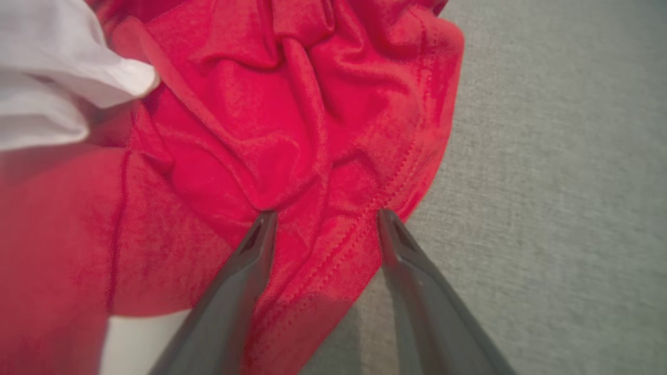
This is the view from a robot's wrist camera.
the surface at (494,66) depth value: 0.113 metres.
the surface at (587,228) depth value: 0.085 metres.
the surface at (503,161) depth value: 0.094 metres.
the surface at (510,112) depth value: 0.102 metres.
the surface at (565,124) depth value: 0.101 metres.
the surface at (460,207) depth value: 0.090 metres.
